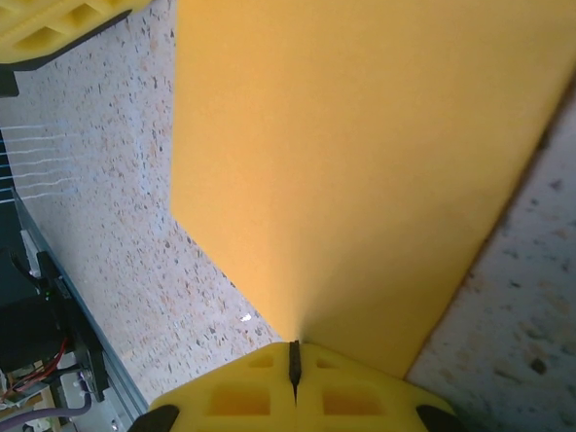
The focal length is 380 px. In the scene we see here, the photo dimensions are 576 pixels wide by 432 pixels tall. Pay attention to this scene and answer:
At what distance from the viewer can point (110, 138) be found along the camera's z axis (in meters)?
0.171

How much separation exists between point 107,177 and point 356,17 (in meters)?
0.161

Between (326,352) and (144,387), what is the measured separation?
196mm

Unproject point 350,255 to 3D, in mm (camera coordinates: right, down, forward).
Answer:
(12, 8, 74)

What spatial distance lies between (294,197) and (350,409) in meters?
0.043

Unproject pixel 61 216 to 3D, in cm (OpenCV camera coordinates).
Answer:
(-18.7, 0.0, 31.4)

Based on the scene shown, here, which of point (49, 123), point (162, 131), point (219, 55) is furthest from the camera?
point (49, 123)

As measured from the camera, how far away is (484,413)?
6.0cm

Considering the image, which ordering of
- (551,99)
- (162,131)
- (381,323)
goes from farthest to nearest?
1. (162,131)
2. (381,323)
3. (551,99)

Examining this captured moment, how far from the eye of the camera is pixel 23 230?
0.591m

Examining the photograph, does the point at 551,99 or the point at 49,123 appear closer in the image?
the point at 551,99

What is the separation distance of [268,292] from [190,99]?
0.058m

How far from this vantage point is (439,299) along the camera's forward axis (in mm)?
61

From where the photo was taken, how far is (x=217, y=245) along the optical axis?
0.378 feet

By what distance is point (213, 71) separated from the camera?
95 millimetres

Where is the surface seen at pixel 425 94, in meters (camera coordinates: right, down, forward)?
(0.020, -0.018, 0.055)

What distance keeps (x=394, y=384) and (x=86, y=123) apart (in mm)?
192

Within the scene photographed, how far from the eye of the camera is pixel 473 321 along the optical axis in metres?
0.058

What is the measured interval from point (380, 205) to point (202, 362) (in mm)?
113

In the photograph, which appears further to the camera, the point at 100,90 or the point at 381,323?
the point at 100,90

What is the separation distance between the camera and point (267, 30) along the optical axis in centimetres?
7.7

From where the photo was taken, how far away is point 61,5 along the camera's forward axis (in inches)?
3.23

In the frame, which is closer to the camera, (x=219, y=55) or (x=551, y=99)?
(x=551, y=99)
